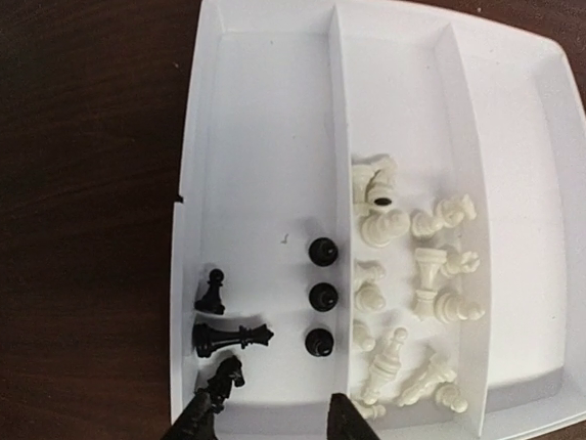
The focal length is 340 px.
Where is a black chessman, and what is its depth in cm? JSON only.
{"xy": [210, 303], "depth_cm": 17.7}
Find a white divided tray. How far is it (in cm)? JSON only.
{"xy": [312, 83], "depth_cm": 20.7}
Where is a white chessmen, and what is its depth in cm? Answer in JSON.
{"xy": [382, 371], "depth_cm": 16.9}
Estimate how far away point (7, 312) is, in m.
0.190
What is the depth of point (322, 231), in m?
0.192
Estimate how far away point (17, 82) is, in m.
0.217
